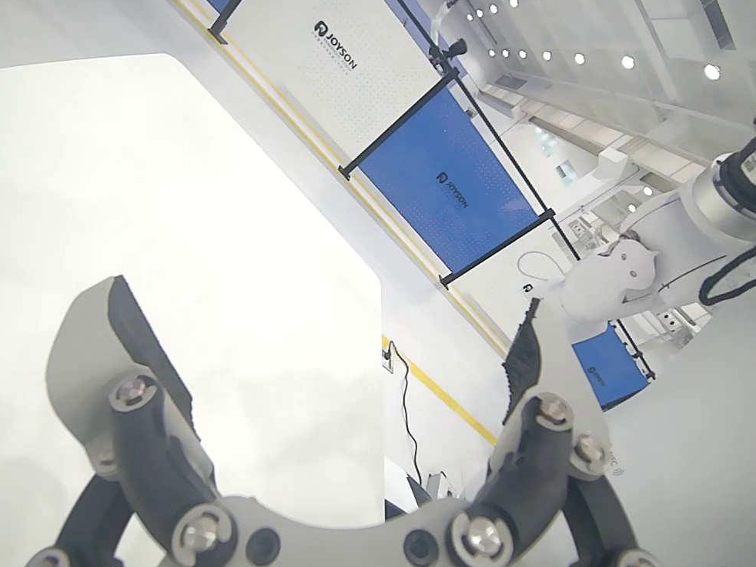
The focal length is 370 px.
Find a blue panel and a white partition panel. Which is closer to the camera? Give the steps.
Blue panel: pixel (416, 168), depth ≈ 306.7 cm
White partition panel: pixel (306, 15), depth ≈ 253.5 cm
Comparison: 253.5 < 306.7
Closer to the camera: white partition panel
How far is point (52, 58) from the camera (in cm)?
130.8
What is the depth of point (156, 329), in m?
0.323
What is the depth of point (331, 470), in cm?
39.9
